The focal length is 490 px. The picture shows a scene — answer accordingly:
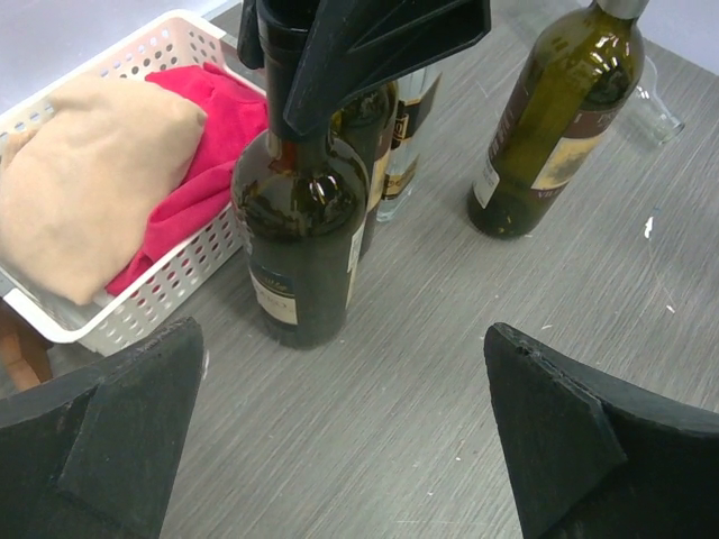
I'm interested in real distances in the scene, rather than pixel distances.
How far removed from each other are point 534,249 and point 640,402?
1.350 feet

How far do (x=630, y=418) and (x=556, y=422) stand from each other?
0.079 feet

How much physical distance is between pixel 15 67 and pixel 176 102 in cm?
25.4

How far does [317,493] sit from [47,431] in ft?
1.047

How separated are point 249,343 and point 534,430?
0.329 metres

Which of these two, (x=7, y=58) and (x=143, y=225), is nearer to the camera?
(x=143, y=225)

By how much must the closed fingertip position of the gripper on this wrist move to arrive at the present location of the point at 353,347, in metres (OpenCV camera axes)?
(0.000, 0.048, 0.265)

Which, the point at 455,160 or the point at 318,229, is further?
the point at 455,160

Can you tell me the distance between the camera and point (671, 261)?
0.480m

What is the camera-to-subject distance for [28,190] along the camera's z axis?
1.207ft

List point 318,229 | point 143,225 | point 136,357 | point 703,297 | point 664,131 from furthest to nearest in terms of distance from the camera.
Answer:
point 664,131
point 703,297
point 143,225
point 318,229
point 136,357

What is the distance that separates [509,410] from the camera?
0.413 ft

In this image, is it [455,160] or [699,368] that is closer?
[699,368]

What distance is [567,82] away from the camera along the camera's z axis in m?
0.318

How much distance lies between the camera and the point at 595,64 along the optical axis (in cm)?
30.7

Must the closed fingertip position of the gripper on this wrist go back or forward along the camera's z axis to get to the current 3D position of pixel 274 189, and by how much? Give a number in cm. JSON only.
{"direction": "forward", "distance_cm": 9.1}

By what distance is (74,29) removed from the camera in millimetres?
507

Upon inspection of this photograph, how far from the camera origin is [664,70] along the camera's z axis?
618 millimetres

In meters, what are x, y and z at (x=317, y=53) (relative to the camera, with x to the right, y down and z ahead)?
(-0.014, -0.072, 0.161)

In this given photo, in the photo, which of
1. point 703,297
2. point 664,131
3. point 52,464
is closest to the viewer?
point 52,464

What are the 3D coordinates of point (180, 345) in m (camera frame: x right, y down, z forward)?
(-0.048, 0.020, 0.129)

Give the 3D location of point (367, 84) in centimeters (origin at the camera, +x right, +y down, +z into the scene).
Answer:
(0.3, -7.0, 18.3)

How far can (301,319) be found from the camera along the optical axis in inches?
13.70

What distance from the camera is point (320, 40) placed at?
15.8 centimetres

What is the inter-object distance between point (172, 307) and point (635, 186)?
482 mm

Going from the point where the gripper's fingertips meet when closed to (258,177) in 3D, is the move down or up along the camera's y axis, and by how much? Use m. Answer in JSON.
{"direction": "up", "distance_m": 0.065}

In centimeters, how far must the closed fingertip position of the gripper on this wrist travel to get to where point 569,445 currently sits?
7.5
